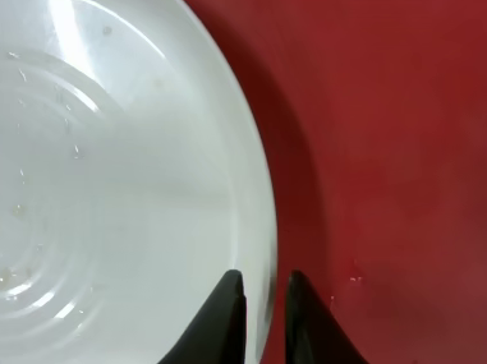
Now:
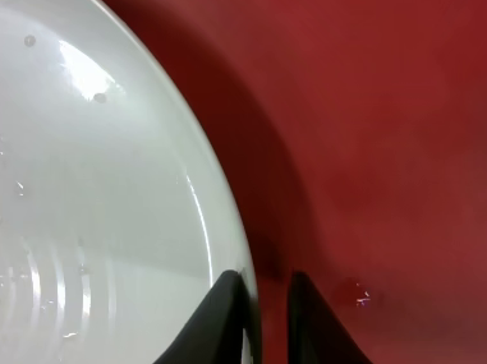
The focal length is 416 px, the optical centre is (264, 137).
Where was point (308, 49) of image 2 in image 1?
[336, 64]
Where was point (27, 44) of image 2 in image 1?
[104, 33]
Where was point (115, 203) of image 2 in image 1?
[161, 173]
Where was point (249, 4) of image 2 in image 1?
[293, 24]
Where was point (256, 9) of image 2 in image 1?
[298, 28]
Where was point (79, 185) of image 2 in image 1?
[132, 155]
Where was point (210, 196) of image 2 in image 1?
[242, 174]
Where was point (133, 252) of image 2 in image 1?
[170, 216]
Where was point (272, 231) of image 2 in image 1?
[290, 210]
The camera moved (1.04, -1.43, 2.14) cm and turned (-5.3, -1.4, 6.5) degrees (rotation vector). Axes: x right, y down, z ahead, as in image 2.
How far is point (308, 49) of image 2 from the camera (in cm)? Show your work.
In image 1: (336, 64)
Lens distortion: small
Corrected for the turn = (336, 64) rotated by (5.3, 1.4, -6.5) degrees = (337, 15)
Shift in y = 15 - 49 = -34 px
Pixels from centre = 15 - 137 = -122 px
Depth = (focal length · move down - pixels from centre · move ahead) / shift = (416 · (-1.43) - (-122) · 2.14) / (-34) = (-594.88 - (-261.08)) / (-34) = -333.8 / (-34) = 9.8 cm
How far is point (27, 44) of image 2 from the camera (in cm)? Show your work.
In image 1: (104, 33)
Lens distortion: small
Corrected for the turn = (104, 33) rotated by (5.3, 1.4, -6.5) degrees = (99, 11)
Shift in x = 99 - 27 = 72 px
Pixels from centre = 99 - 264 = -165 px
Depth = (focal length · move right - pixels from centre · move ahead) / shift = (416 · 1.04 - (-165) · 2.14) / 72 = (432.64 - (-353.1)) / 72 = 785.74 / 72 = 10.9 cm
